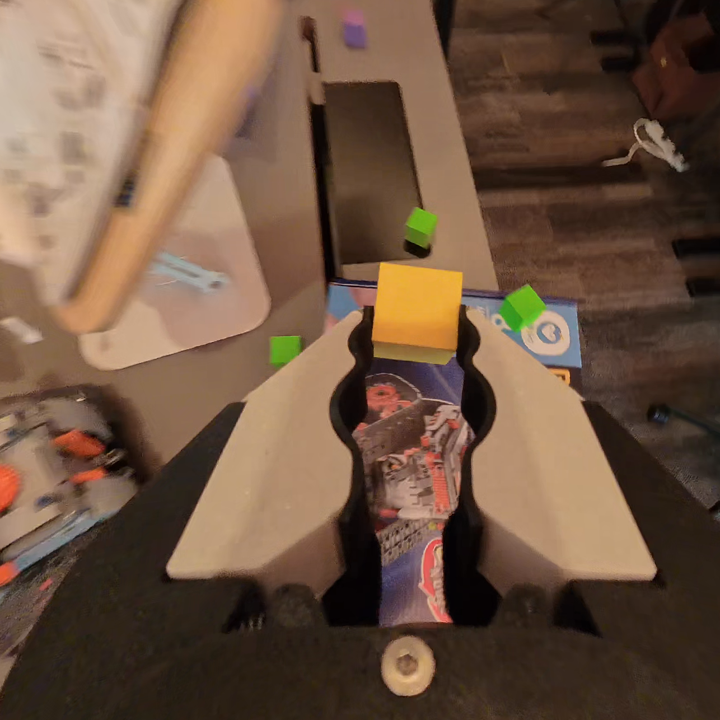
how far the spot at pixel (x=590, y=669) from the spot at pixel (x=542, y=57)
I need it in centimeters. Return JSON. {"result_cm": 264}
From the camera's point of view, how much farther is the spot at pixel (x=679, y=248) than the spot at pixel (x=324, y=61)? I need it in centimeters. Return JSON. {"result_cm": 109}
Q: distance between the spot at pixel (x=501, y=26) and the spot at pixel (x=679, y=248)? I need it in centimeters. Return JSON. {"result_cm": 141}
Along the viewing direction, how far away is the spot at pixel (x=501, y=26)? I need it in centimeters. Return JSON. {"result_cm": 212}
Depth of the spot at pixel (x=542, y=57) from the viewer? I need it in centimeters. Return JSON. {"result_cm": 205}
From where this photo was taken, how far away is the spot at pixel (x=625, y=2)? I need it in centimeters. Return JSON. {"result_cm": 216}
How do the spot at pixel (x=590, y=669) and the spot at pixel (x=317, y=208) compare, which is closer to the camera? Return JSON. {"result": "spot at pixel (x=590, y=669)"}
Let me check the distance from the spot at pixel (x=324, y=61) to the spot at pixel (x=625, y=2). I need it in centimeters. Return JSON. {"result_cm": 261}
